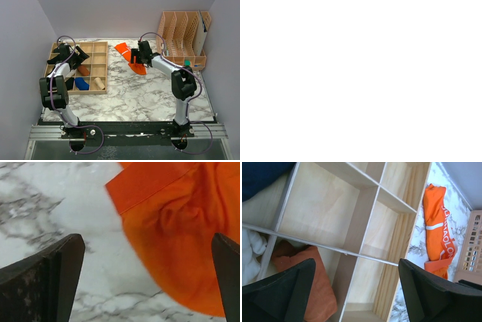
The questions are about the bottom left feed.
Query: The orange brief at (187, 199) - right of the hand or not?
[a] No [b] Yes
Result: [b]
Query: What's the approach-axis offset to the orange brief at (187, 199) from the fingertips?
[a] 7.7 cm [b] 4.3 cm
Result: [b]
